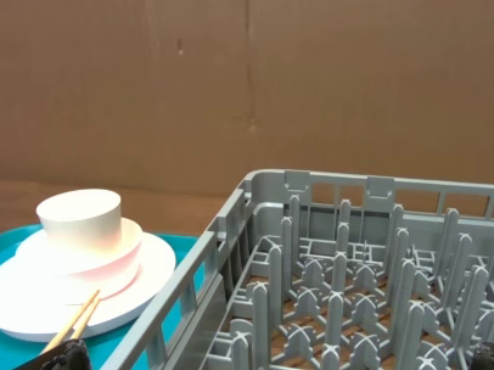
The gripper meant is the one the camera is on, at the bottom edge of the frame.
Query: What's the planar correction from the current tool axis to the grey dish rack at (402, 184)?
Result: 0.129 meters right, then 0.070 meters down
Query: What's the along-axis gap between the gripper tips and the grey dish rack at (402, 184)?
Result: 0.322 meters
